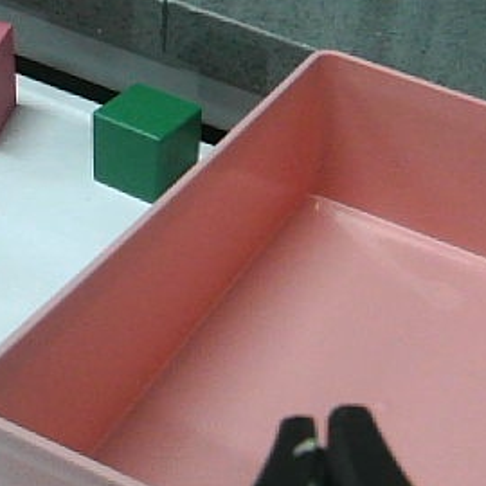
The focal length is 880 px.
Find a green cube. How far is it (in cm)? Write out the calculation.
Position in the image: (146, 132)
Opposite edges: (125, 191), (161, 93)
Size in the image = √((161 - 125)² + (191 - 93)²) = 104 px
Physical size ≈ 6.6 cm
Depth = focal length × physical size / size in the image = 880 × 6.6 / 104 = 55.8 cm
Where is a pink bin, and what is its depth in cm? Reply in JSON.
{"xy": [454, 263], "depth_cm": 54.9}
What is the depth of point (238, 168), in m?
0.45
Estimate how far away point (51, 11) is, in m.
0.60
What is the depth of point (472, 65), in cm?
56.5
